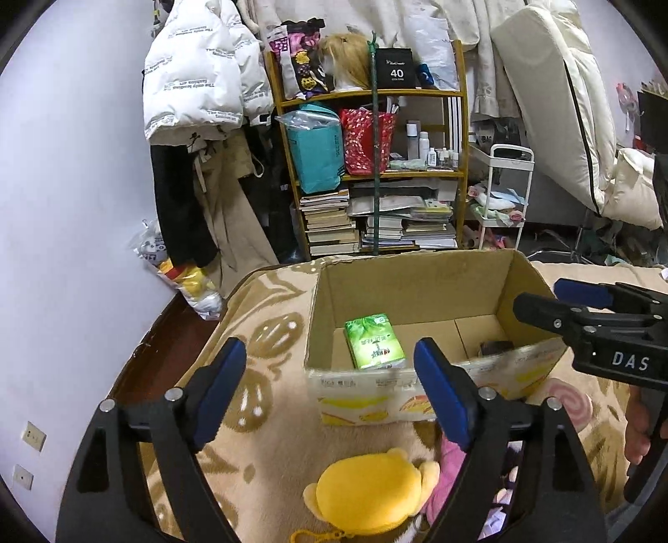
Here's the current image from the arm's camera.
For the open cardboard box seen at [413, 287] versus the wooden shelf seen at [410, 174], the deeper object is the wooden shelf.
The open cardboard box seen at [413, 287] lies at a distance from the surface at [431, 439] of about 17.4 cm.
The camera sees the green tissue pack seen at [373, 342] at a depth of 27.2 cm.
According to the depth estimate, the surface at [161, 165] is 66.1 cm from the camera.
